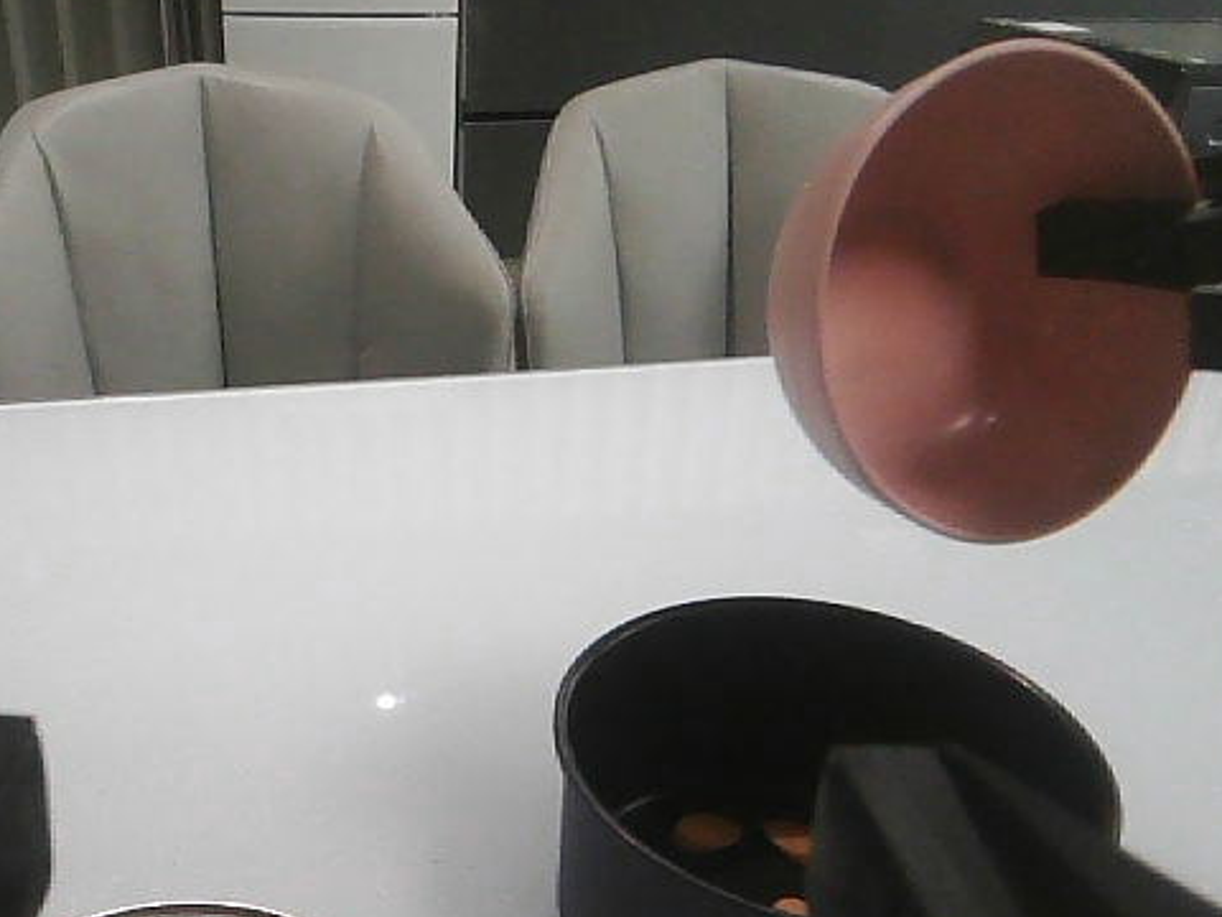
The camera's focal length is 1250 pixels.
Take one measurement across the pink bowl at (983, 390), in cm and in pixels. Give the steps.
Real size ≈ 13.0 cm
Edges: (970, 538), (991, 47)
Size in the image = √((991 - 970)² + (538 - 47)²) = 491 px
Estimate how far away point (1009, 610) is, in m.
0.641
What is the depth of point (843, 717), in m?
0.479
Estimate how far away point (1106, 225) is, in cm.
36.5
